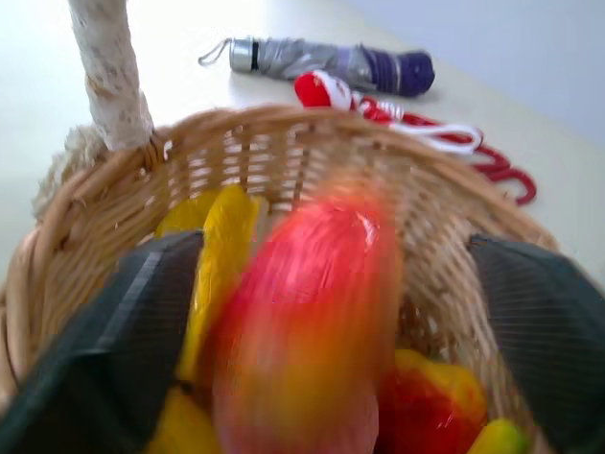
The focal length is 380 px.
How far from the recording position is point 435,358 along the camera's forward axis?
18.9 centimetres

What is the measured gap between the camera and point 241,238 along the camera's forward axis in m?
0.180

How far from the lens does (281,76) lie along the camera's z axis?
378 mm

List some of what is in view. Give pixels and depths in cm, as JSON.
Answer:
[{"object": "red-orange mango", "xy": [303, 331], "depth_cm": 10.1}]

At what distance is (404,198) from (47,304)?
0.163 m

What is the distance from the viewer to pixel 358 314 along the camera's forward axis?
108 mm

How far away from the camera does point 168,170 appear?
16.7 cm

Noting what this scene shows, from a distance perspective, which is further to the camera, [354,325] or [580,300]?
[354,325]

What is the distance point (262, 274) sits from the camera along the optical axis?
0.116 m

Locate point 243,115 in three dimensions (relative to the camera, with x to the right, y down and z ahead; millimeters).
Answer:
(-28, -53, 179)

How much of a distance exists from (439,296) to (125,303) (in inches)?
6.71

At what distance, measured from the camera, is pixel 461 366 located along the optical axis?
0.169 m

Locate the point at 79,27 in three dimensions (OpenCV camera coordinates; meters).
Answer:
(-0.067, -0.060, 0.111)

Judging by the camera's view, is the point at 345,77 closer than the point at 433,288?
No

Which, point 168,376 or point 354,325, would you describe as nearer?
point 168,376

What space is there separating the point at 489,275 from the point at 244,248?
4.42 inches

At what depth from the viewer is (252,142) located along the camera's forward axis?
19.1 cm

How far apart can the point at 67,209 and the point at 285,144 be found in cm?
10.8
